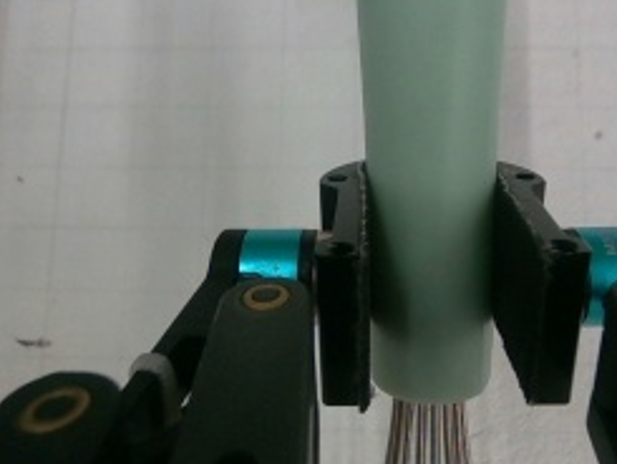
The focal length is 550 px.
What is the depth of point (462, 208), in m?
0.09
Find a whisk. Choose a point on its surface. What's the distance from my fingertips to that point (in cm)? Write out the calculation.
Where the fingertips would meet: pixel (413, 220), depth ≈ 11.2 cm
Whisk: pixel (426, 455), depth ≈ 10.3 cm
Forward = object depth - fingertip depth = 10.3 - 11.2 = -0.9 cm
Right of the fingertips ≈ 0.2 cm
Down from the fingertips ≈ 4.4 cm
Distance = sqrt(forward^2 + right^2 + down^2) = sqrt((-0.9)^2 + 0.2^2 + 4.4^2) = 4.5 cm
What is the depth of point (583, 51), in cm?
17.4
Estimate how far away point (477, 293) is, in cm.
9.7
